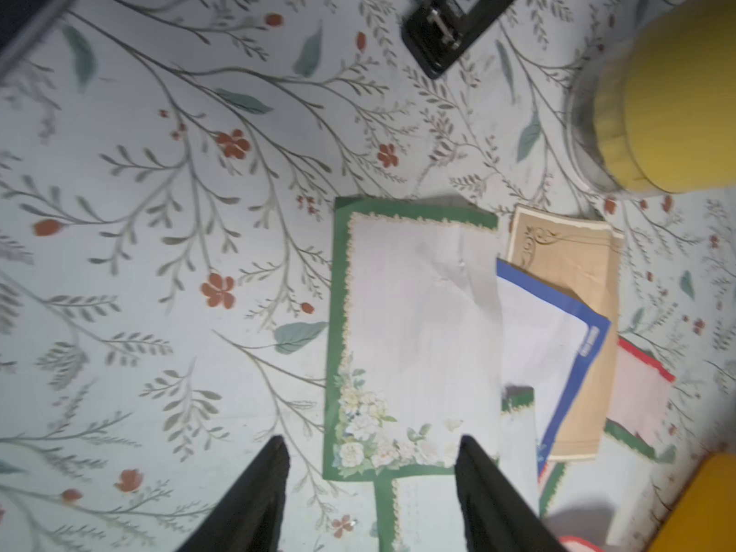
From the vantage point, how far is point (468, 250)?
8.44 inches

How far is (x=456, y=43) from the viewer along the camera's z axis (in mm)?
177

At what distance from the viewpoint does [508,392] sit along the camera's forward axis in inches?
8.98

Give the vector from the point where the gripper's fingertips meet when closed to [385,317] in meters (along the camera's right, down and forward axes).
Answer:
(0.011, -0.025, 0.108)

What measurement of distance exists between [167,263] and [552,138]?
273 millimetres

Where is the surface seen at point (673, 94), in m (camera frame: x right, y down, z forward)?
(0.168, -0.093, 0.169)

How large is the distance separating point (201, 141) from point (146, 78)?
0.117 feet

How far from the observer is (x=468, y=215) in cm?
21.6

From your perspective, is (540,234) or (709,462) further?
(709,462)

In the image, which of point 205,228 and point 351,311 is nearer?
point 205,228

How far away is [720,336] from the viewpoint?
31.9cm

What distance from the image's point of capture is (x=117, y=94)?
0.153 meters

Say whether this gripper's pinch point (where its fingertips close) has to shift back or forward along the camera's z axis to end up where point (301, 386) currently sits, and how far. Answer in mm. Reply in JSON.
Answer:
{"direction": "forward", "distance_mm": 95}

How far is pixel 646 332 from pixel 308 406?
12.14 inches

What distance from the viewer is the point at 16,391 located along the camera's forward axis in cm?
14.9

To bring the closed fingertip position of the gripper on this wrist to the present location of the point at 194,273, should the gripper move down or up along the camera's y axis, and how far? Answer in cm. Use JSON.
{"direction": "up", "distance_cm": 5.2}

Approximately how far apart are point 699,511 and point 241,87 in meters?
0.513

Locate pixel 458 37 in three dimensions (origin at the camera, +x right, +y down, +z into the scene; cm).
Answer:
(5.2, -12.7, 17.5)

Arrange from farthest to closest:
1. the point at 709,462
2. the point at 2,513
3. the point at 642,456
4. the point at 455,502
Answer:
1. the point at 709,462
2. the point at 642,456
3. the point at 455,502
4. the point at 2,513

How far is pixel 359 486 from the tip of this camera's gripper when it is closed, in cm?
13.8

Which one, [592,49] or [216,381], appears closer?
[216,381]

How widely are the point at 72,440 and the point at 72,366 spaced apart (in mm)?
36

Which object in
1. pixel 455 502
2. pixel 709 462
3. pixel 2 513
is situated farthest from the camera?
pixel 709 462

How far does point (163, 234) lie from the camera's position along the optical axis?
16.3 centimetres

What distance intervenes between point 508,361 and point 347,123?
0.191m

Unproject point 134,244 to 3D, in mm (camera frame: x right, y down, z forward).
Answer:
(-119, -15, 159)

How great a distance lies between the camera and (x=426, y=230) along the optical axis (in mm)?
207
